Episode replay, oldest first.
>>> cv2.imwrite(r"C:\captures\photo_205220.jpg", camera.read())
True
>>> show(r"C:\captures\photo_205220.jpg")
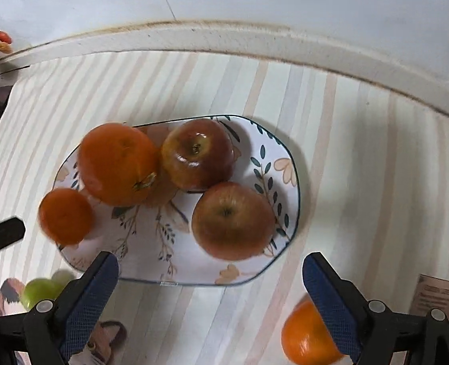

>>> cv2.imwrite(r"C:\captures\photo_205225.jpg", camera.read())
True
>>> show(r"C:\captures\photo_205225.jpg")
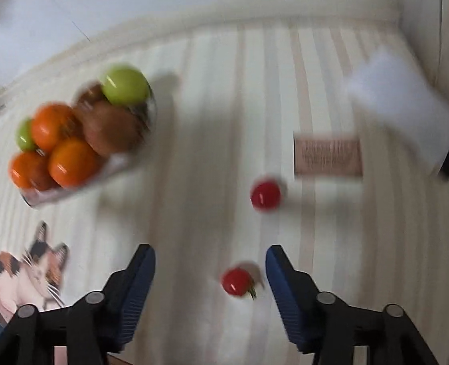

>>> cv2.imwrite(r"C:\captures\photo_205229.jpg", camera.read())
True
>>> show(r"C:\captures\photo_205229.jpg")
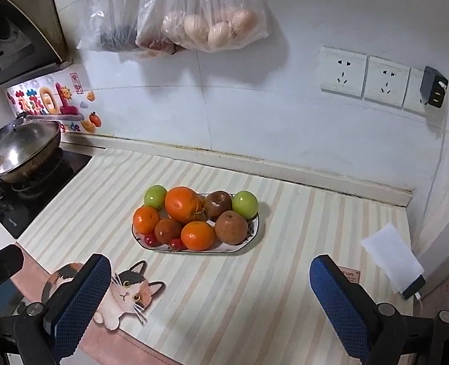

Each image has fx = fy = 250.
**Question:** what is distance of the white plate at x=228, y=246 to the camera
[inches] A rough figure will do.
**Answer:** Somewhere near 19 in.

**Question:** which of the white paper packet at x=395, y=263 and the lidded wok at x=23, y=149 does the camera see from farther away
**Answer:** The lidded wok, I'd say.

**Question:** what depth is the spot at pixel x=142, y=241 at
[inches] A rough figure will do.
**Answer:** Maybe 19 in.

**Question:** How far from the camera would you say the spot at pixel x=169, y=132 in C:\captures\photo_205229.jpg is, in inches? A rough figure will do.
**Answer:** Estimated at 27 in.

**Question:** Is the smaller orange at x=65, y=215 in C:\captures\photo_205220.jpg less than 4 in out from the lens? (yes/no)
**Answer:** No

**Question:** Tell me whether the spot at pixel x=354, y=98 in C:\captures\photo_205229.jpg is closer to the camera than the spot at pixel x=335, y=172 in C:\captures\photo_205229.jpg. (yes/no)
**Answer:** Yes

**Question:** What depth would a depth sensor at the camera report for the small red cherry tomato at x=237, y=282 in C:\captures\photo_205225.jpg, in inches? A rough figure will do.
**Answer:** The camera is 8 in from the small red cherry tomato at x=237, y=282 in C:\captures\photo_205225.jpg.

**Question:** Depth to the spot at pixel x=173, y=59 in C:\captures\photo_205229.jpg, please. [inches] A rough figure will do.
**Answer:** 20 in from the camera.

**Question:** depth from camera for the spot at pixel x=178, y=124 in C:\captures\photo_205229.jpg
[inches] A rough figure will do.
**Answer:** Approximately 26 in.

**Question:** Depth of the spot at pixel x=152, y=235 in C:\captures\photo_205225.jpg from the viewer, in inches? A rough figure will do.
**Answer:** Estimated at 10 in.

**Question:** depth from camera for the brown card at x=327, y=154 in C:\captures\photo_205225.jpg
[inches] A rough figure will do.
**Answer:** That's 10 in.

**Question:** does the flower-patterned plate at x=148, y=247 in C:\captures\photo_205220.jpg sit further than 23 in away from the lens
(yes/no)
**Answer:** No

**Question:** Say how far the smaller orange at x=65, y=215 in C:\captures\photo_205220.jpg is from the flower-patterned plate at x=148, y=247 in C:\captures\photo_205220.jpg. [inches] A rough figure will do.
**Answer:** It comes to 4 in.

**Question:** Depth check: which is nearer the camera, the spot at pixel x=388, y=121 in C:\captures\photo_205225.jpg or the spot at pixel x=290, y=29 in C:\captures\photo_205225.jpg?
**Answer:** The spot at pixel x=388, y=121 in C:\captures\photo_205225.jpg, by the look of it.

